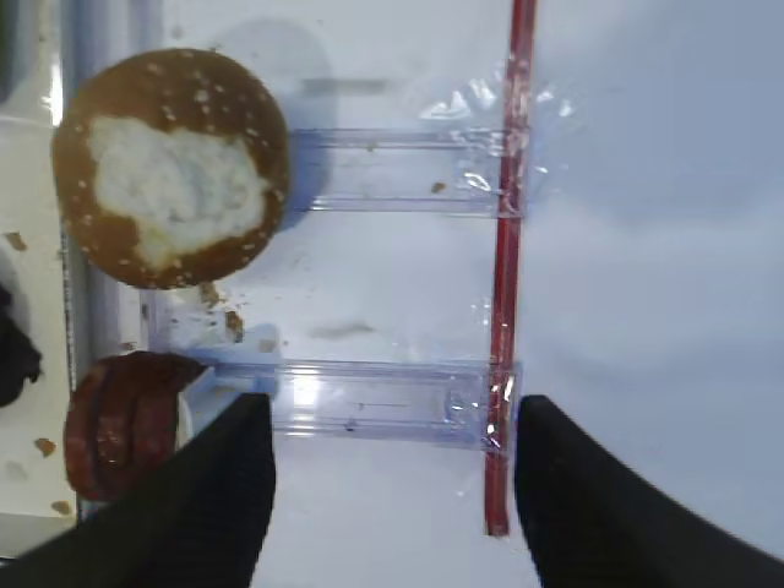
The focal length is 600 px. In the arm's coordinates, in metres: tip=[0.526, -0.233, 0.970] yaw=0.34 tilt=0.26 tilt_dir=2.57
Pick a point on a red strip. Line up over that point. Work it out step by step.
Red strip: pixel (499, 355)
Where the gripper would land: (447, 290)
Gap right in the image ≈ 0.024 m
Gap up in the image ≈ -0.030 m
Image right, in the arm's axes = (cos(yaw), sin(yaw)) = (cos(0.34), sin(0.34)) = (0.943, 0.333)
Image up, in the arm's axes = (-sin(yaw), cos(yaw)) = (-0.333, 0.943)
Move = gap right * image right + gap up * image up = 0.024 * (0.943, 0.333) + (-0.030) * (-0.333, 0.943) = (0.033, -0.020) m
Goal = tip + move = (0.526, -0.233) + (0.033, -0.020) = (0.559, -0.253) m
Length of the move = sqrt(0.033^2 + (-0.020)^2) = 0.039 m
Already lined up (within 0.02 m)? 0.039 >= 0.02, so no
